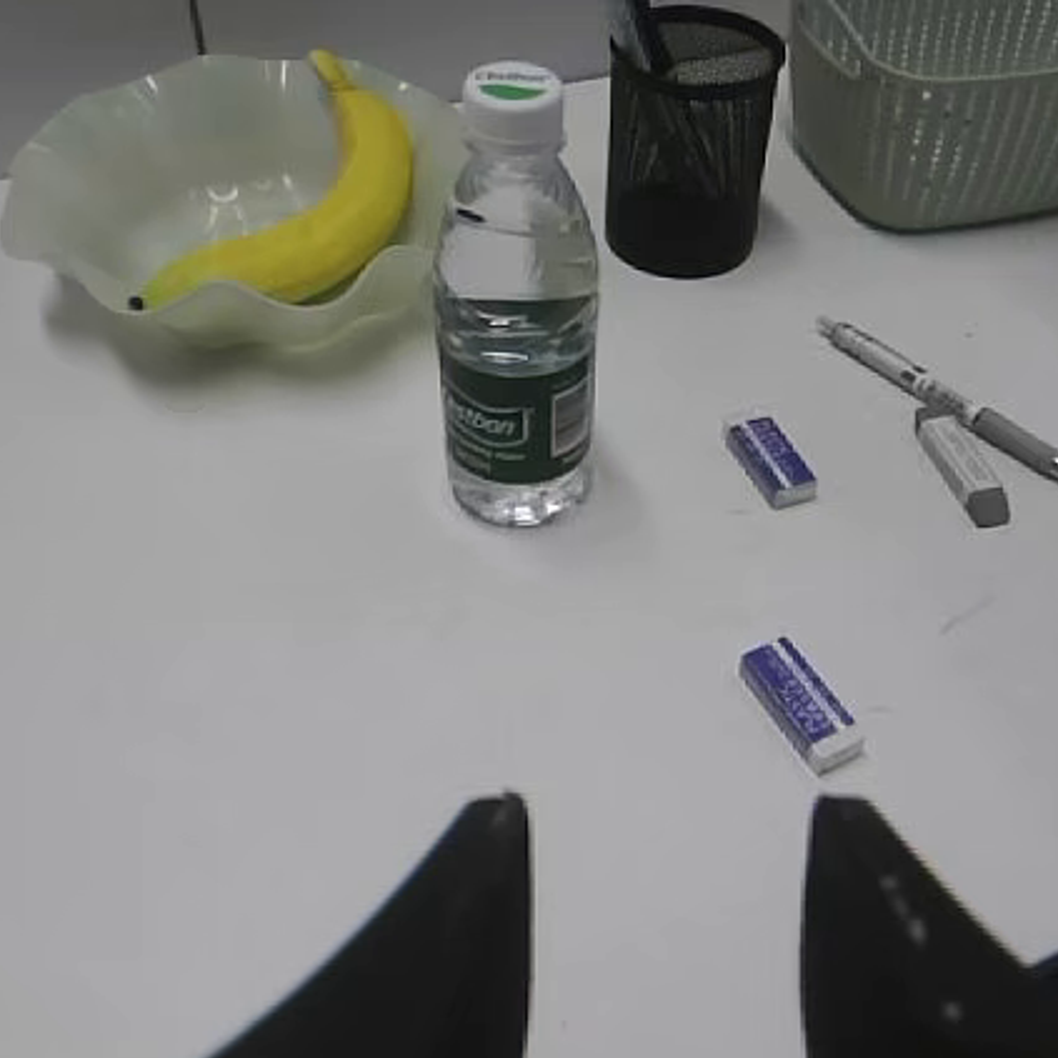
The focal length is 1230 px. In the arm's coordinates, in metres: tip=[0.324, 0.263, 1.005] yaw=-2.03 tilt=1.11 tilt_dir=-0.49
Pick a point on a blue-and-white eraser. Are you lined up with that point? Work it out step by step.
Blue-and-white eraser: pixel (774, 669)
Where the gripper would land, going straight down: below the picture
Offset right in the picture ≈ 0.062 m
Offset up in the picture ≈ 0.205 m
Picture right, in the arm's axes = (cos(yaw), sin(yaw)) = (cos(-2.03), sin(-2.03)) = (-0.443, -0.896)
Picture up, in the arm's axes = (-sin(yaw), cos(yaw)) = (0.896, -0.443)
Move = offset right * picture right + offset up * picture up = 0.062 * (-0.443, -0.896) + 0.205 * (0.896, -0.443) = (0.156, -0.146) m
New position = tip + move = (0.324, 0.263) + (0.156, -0.146) = (0.480, 0.117) m
Length of the move = sqrt(0.156^2 + (-0.146)^2) = 0.214 m
Lined up (within 0.02 m)? 0.214 >= 0.02, so no
